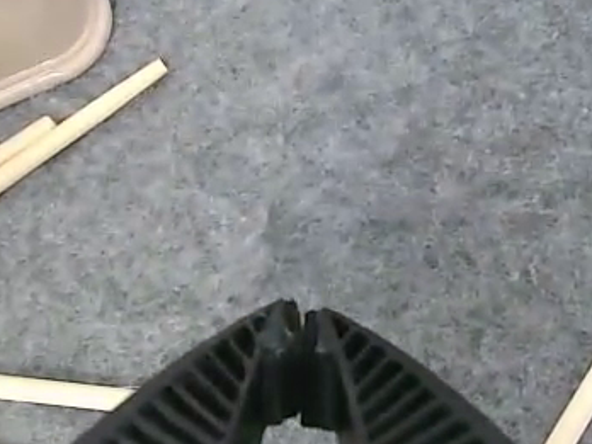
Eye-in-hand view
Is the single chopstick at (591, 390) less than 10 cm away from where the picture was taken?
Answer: No.
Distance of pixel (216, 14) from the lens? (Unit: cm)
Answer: 21.8
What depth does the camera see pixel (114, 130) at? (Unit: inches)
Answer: 8.4
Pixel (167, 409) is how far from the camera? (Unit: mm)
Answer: 104
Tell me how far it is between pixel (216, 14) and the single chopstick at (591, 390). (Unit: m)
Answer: 0.140
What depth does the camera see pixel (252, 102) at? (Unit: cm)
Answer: 20.9
